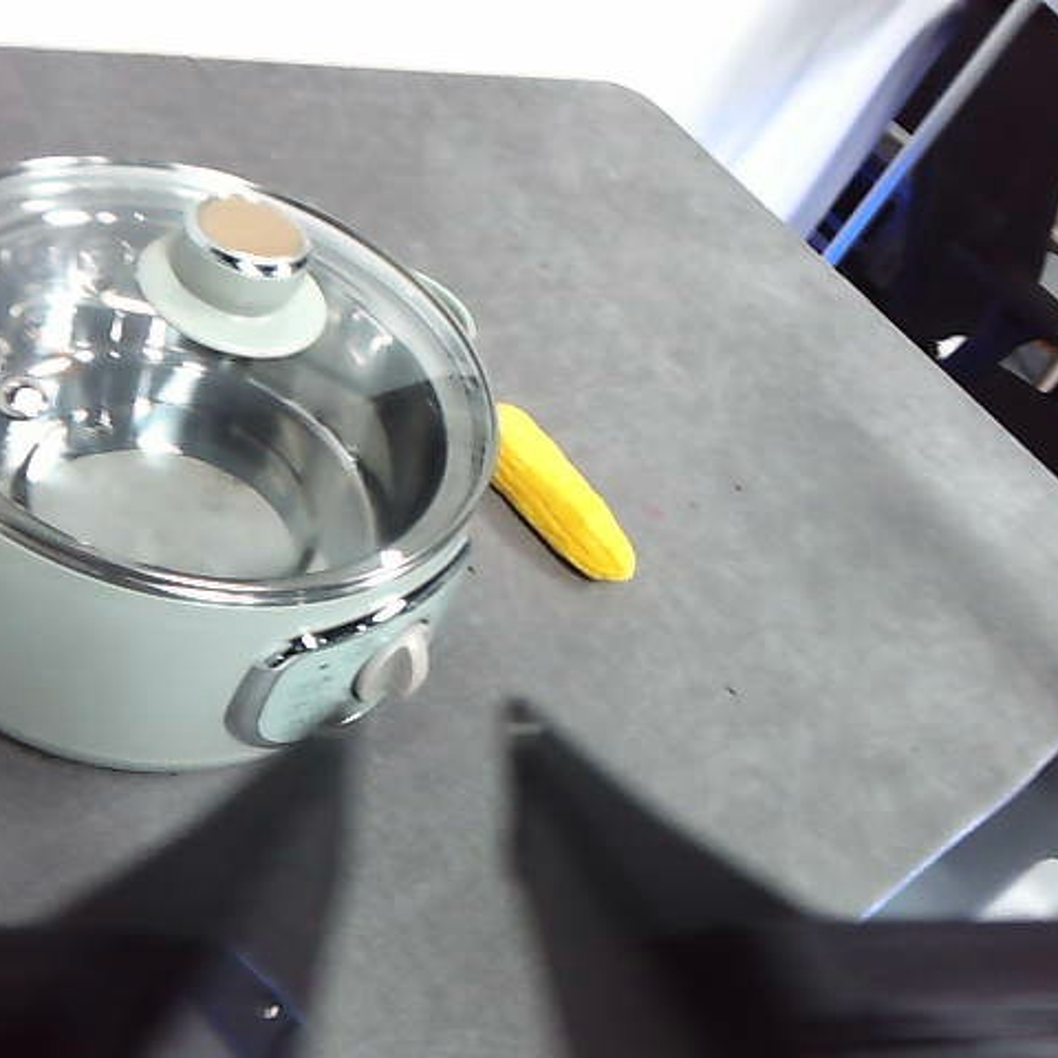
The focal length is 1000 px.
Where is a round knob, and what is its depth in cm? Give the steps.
Location: (395, 671)
Edges: (366, 701), (428, 639)
Apparent size = √((428 − 366)² + (701 − 639)²) = 88 px
True size ≈ 3.5 cm
Distance = focal length × true size / apparent size = 1000 × 3.5 / 88 = 39.8 cm
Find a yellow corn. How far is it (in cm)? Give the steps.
Location: (536, 474)
Edges: (530, 522), (580, 476)
Apparent size = √((580 − 530)² + (522 − 476)²) = 68 px
True size ≈ 4.0 cm
Distance = focal length × true size / apparent size = 1000 × 4.0 / 68 = 58.8 cm
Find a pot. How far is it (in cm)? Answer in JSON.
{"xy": [170, 435], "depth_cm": 48.8}
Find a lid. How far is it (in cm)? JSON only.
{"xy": [164, 373], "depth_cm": 46.9}
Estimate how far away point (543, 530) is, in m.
0.584
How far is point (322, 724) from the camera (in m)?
0.388
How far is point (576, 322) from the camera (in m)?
0.762
